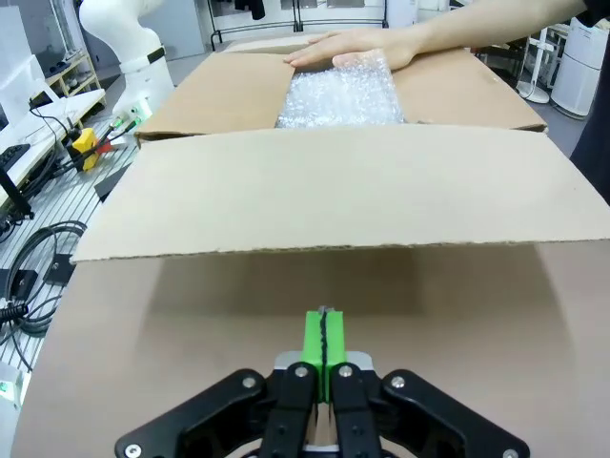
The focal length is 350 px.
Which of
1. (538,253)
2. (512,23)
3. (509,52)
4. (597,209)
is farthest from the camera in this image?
(509,52)

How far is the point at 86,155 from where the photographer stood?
67.2cm

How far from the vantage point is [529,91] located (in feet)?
7.489

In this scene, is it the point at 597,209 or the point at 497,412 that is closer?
the point at 597,209

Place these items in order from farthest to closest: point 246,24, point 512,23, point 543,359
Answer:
1. point 246,24
2. point 512,23
3. point 543,359

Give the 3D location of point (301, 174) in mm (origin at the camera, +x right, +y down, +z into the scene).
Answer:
(-2, -37, 195)

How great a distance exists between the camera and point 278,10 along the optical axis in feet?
10.946

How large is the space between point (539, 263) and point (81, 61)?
3.712 m

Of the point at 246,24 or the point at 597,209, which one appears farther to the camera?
the point at 246,24

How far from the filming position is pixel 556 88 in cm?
214.1

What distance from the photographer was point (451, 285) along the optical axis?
0.864ft

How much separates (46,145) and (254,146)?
2.847ft

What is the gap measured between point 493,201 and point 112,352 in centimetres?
29.9

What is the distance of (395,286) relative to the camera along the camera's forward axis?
0.269 meters

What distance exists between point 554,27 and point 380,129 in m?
3.263

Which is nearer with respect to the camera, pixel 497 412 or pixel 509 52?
pixel 497 412

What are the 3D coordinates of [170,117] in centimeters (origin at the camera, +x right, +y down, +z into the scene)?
(-12.1, -10.7, 27.6)

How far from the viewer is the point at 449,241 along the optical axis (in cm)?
14.7

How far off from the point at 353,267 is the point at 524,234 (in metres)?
0.159

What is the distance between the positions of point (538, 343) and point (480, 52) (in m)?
2.804

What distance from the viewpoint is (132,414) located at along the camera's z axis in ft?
0.686

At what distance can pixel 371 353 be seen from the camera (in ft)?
0.766

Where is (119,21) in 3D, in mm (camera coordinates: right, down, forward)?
(-382, -445, 525)
